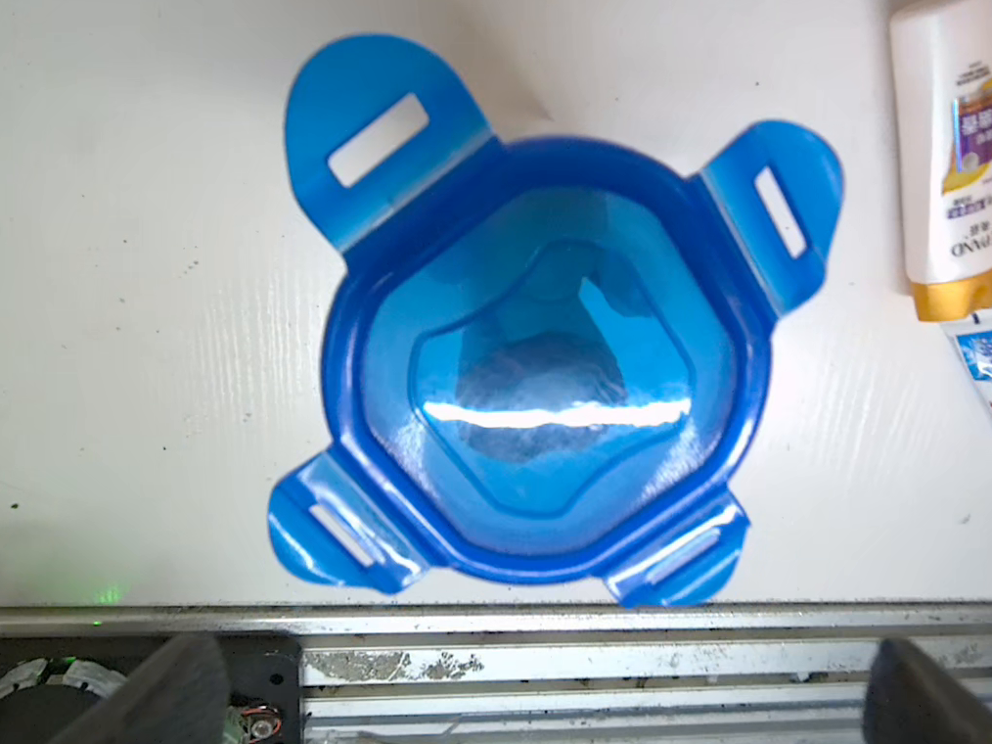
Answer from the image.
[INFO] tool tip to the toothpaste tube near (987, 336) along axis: 18.8 cm
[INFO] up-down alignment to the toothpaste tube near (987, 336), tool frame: Down by 5.5 cm
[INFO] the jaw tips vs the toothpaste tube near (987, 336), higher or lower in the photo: Lower
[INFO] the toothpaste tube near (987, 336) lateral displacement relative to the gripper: Right by 19.6 cm
